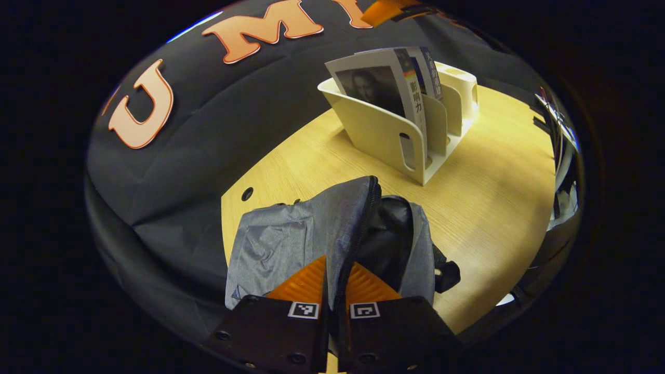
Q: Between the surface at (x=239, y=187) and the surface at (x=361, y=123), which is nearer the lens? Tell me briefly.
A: The surface at (x=361, y=123), I think.
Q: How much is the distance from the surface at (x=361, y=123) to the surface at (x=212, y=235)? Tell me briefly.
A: roughly 78.3 cm
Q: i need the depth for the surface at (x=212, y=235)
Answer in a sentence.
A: I'd say 60.1 cm.
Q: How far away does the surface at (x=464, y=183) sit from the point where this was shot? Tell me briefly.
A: 22.5 cm.
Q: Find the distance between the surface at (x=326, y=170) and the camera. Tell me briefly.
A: About 38.9 cm from the camera.
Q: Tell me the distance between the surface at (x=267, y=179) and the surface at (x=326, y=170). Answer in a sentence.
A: My estimate is 20.3 cm.
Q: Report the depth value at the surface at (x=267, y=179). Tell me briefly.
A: Depth: 47.8 cm.
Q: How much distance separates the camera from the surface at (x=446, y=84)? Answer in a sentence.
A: The surface at (x=446, y=84) sits about 19.8 cm away.
